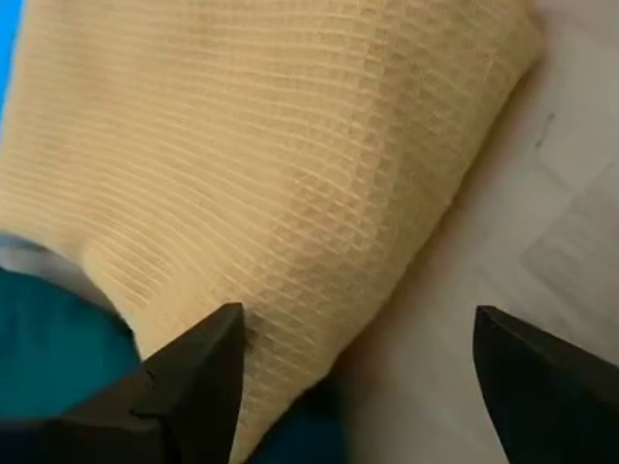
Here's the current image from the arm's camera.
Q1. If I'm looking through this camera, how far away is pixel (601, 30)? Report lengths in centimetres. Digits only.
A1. 10.8

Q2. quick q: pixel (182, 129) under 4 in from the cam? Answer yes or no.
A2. no

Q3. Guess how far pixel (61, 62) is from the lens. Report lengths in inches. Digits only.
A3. 6.7

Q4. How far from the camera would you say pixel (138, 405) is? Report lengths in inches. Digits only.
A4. 2.4

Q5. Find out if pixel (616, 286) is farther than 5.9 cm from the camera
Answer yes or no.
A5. yes

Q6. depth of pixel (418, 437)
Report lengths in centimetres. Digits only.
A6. 12.1

